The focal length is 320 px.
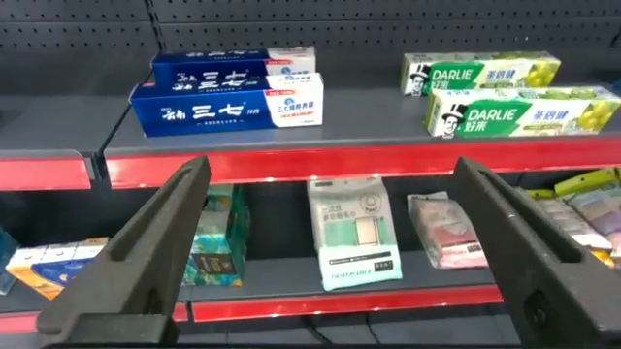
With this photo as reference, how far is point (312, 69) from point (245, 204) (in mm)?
375

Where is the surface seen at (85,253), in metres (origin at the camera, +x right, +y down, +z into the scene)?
(-0.413, 0.131, 0.569)

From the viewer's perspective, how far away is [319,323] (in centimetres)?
96.9

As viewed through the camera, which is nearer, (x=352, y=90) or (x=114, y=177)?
(x=114, y=177)

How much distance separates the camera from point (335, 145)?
0.392 m

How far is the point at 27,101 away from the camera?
45.3cm

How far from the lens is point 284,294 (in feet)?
2.155

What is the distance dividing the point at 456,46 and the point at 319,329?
83.0 centimetres

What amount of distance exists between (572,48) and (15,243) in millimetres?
1223

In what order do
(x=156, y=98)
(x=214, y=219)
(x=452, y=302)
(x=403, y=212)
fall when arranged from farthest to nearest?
(x=403, y=212) → (x=452, y=302) → (x=214, y=219) → (x=156, y=98)

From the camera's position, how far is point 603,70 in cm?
55.2

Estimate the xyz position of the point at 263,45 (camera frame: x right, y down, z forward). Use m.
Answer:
(-0.093, -0.253, 0.587)

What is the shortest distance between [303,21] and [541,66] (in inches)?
15.09

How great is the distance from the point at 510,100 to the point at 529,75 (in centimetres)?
13.4

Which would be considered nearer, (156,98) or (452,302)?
(156,98)

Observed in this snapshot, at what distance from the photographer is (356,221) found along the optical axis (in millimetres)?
693

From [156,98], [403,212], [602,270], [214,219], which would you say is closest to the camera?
[602,270]

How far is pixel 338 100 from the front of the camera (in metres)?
0.470

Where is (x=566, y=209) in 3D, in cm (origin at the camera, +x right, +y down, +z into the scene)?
(65.5, 7.4, 82.5)

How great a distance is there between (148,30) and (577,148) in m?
0.690

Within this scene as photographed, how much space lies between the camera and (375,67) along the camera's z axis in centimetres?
54.7

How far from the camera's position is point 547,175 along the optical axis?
0.883 meters
